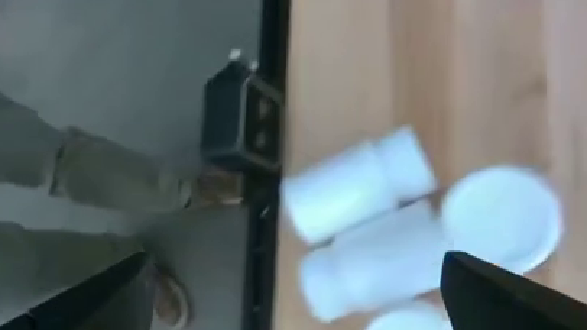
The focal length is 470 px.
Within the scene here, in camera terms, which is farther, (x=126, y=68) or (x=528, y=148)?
(x=126, y=68)

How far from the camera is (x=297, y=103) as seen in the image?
0.969 ft

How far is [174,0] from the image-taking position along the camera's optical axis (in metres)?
1.478

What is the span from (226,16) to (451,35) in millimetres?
1201

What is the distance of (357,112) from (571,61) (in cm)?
10.8

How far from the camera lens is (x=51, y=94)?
1.625 m

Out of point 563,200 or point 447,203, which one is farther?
point 563,200

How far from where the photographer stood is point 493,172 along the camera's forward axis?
18.0 centimetres

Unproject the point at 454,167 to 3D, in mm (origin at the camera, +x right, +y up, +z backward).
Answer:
(84, -2, -253)

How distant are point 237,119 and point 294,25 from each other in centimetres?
9.6

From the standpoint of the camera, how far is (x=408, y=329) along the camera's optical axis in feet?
0.715

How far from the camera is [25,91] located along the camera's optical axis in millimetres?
1688

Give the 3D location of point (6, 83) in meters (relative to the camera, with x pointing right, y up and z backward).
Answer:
(-1.097, 0.312, -1.751)

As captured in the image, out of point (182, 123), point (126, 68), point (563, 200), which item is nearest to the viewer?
point (563, 200)

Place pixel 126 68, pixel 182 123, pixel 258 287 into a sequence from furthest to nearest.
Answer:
1. pixel 126 68
2. pixel 182 123
3. pixel 258 287

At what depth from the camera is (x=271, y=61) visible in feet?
1.011

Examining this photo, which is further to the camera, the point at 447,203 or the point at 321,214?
the point at 321,214

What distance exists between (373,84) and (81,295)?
8.98 inches

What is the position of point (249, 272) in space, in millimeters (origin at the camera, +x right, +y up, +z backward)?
(-27, -66, -283)

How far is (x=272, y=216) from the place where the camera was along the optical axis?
0.932ft

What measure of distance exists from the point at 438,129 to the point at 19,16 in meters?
1.999

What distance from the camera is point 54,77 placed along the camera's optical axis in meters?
1.638
